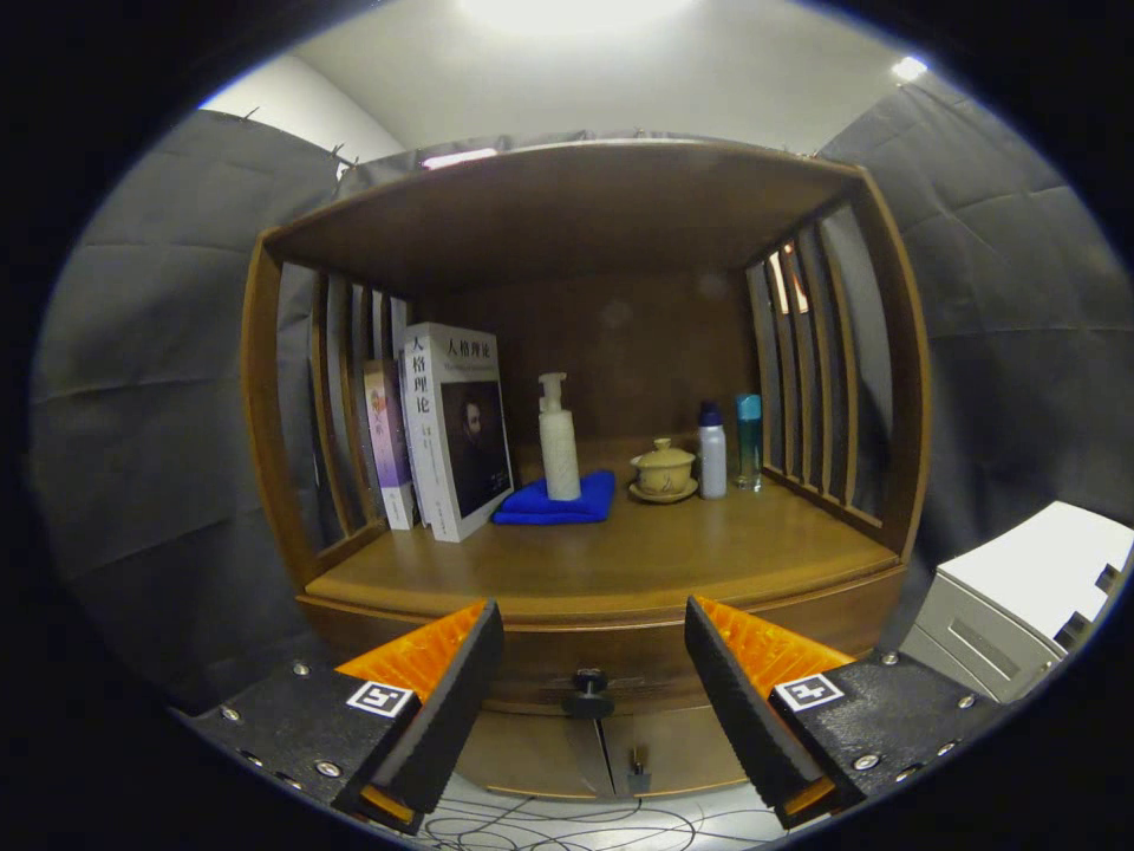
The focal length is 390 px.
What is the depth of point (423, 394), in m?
0.373
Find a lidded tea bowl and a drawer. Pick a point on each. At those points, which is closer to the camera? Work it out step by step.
Lidded tea bowl: pixel (662, 469), depth ~ 45.6 cm
Drawer: pixel (595, 656), depth ~ 23.8 cm
Depths: 23.8 < 45.6
Closer: drawer
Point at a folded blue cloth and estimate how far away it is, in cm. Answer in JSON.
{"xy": [551, 512], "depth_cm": 43.8}
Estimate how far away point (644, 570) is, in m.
0.302
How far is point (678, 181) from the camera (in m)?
0.249
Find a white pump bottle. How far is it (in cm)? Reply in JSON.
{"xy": [559, 442], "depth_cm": 48.2}
